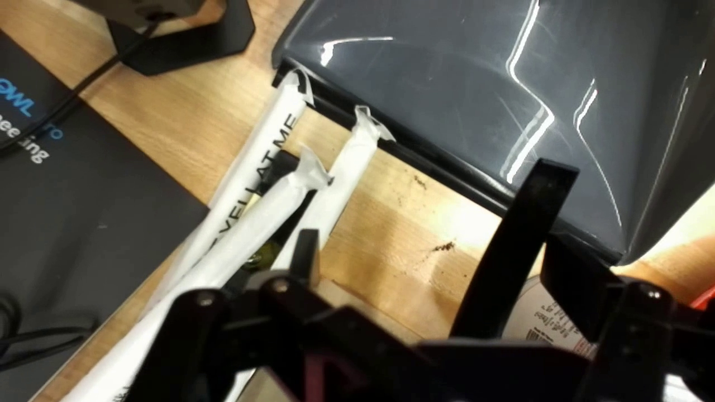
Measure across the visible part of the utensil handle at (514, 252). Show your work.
Actual size ≈ 1.7 cm
Edge pixels: (490, 241), (534, 262)
Apparent size = √((534 - 490)² + (262 - 241)²) = 49 px
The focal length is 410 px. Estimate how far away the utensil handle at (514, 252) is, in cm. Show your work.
Depth = focal length × actual size / apparent size = 410 × 1.7 / 49 = 14.2 cm
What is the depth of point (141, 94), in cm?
19.8
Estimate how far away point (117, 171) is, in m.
0.194
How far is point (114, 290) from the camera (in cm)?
18.7
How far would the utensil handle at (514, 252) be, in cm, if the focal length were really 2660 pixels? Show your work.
Depth = focal length × actual size / apparent size = 2660 × 1.7 / 49 = 92.3 cm
